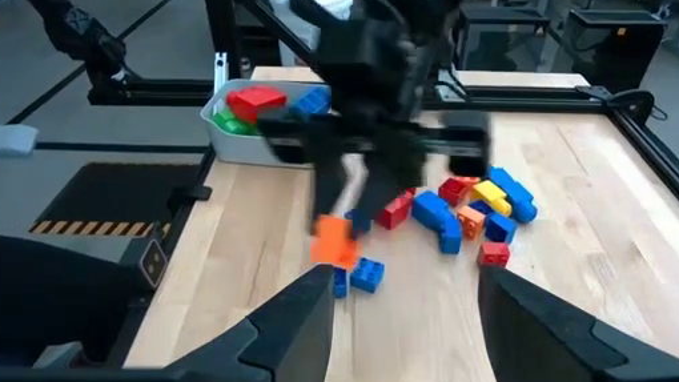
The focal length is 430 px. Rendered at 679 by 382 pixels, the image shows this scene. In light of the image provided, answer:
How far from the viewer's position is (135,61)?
3.090 m

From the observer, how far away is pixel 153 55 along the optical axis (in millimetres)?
3169

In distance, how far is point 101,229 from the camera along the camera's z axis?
1803mm

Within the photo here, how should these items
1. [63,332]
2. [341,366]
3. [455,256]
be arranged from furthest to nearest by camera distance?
[63,332], [455,256], [341,366]

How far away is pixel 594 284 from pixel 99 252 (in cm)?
172.8

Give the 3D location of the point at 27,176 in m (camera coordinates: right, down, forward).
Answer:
(-1.496, -0.069, 2.153)

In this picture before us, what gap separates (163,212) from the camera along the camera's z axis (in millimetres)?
1873

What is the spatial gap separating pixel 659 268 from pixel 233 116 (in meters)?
0.634

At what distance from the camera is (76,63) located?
3278 mm

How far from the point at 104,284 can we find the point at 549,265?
32.60 inches

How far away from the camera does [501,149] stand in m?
0.730

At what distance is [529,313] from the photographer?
2.96 inches

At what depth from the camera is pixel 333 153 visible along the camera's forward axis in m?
0.331

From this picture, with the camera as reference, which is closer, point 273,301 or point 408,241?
point 273,301

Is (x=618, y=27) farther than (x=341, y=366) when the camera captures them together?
Yes

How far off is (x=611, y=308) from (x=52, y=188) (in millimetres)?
2293

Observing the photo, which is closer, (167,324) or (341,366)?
(341,366)

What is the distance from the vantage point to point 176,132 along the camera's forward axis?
2452 mm

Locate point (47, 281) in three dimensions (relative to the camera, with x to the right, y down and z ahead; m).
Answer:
(-0.558, 0.174, 0.848)

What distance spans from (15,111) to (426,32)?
3163 mm

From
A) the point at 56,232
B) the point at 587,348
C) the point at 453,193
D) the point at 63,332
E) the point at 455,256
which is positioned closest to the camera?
the point at 587,348

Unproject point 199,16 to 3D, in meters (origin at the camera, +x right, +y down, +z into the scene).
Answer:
(-1.189, -1.484, 3.793)

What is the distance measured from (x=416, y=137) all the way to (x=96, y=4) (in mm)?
4564
